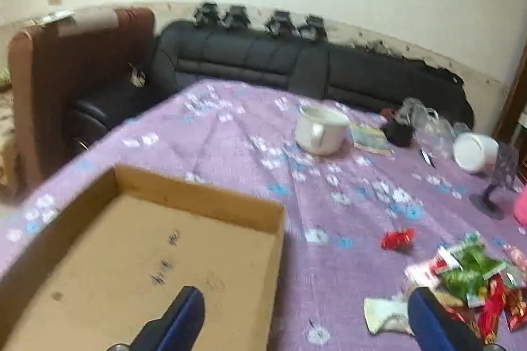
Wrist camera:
quick one: in the image, would the white mug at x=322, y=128 go down or up to get to the cardboard box at x=83, y=288?
down

Given the cardboard box at x=83, y=288, is the white mug left or right of it in the image?
right

Which way, closer to the camera or farther from it, must the white mug be carried to arrive at the cardboard box at x=83, y=288?
closer

Is the white mug too wide to fit in a gripper that opens to 100 mm?
no

